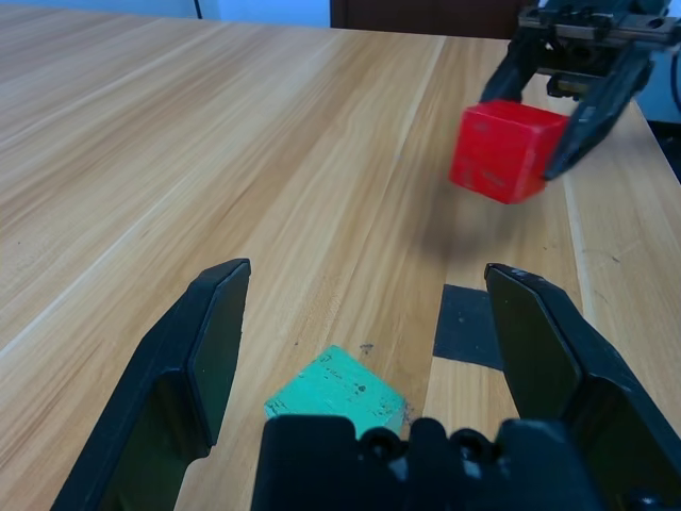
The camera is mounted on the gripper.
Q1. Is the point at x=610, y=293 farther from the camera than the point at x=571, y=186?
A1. No

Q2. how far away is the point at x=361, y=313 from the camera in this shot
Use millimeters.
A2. 247mm

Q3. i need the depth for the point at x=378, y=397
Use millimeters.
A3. 164mm

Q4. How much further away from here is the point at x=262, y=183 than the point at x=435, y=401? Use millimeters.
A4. 151mm

